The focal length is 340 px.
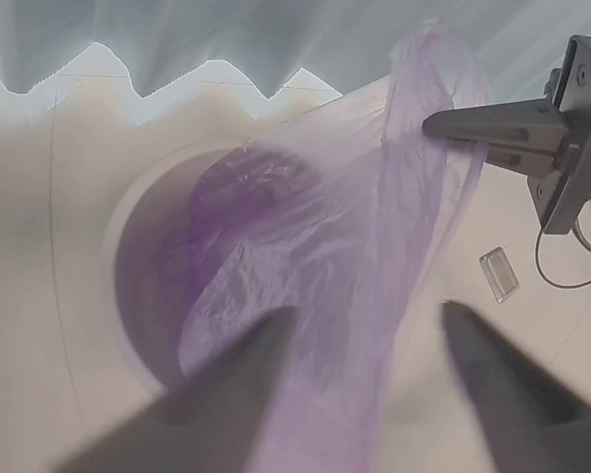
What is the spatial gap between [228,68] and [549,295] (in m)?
0.936

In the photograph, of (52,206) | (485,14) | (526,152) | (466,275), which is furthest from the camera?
(466,275)

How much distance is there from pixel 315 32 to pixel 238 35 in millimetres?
120

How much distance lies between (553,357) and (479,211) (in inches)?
16.12

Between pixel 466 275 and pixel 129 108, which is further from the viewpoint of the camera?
pixel 466 275

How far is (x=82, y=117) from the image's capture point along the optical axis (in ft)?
1.438

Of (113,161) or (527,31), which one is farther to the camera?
(527,31)

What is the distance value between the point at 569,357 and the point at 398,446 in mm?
591

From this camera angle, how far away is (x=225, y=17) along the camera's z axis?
417 mm

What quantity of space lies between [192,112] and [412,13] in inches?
15.59

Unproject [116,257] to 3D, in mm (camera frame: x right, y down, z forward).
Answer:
(-115, 18, 219)

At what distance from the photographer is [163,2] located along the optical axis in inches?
12.71

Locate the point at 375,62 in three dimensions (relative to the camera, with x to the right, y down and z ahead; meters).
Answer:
(0.139, -0.310, 0.545)

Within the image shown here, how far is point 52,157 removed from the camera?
410mm

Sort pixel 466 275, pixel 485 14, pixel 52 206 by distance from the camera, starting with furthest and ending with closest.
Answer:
pixel 466 275, pixel 485 14, pixel 52 206

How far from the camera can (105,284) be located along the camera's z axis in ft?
0.691

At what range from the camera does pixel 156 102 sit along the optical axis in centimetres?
49.5

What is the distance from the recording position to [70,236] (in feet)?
1.312

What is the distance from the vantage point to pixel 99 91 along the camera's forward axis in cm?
45.6

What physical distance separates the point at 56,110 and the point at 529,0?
2.693 ft

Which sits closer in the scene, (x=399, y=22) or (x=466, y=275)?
(x=399, y=22)

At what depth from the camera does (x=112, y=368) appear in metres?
0.367

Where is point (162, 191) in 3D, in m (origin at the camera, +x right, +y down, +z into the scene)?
(-0.105, -0.031, 0.264)
